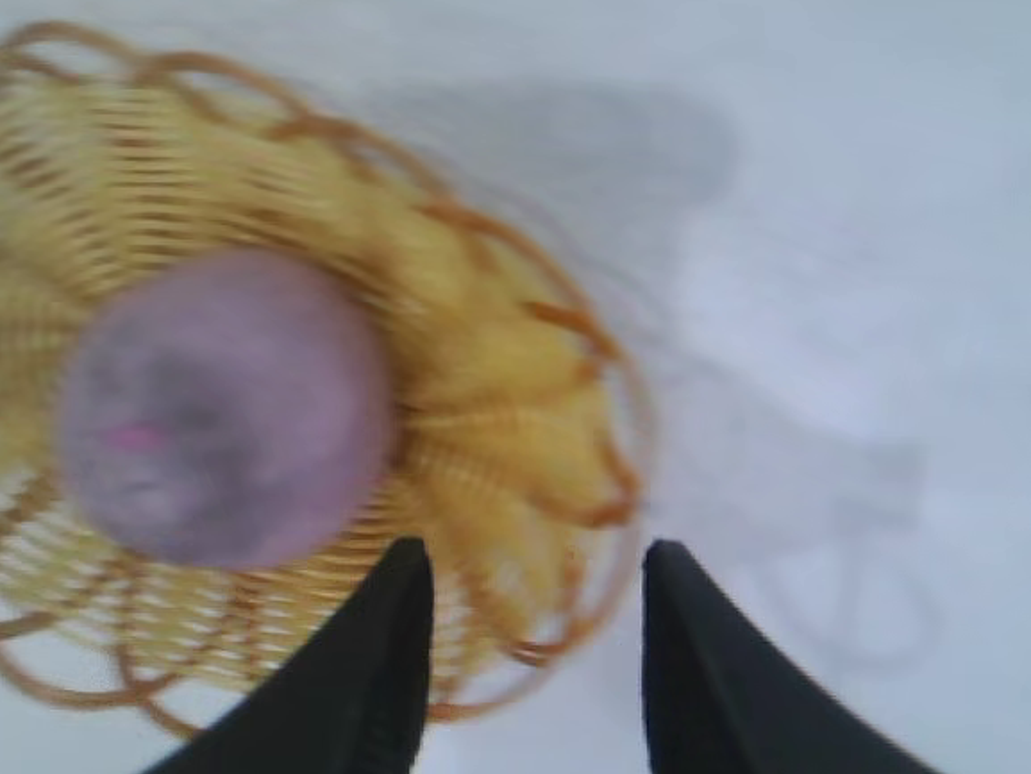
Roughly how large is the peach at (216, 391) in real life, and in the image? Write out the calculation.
Actual size ≈ 5.8 cm
Edge pixels: (191, 262), (252, 566)
Size in the image = √((252 − 191)² + (566 − 262)²) = 310 px
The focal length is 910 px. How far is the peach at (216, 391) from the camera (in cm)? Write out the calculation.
Distance = focal length × actual size / size in the image = 910 × 5.8 / 310 = 17.0 cm
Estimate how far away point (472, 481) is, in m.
0.201
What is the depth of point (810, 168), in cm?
20.9
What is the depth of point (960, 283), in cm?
21.2
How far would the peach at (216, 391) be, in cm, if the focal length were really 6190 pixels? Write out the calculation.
Distance = focal length × actual size / size in the image = 6190 × 5.8 / 310 = 115.8 cm
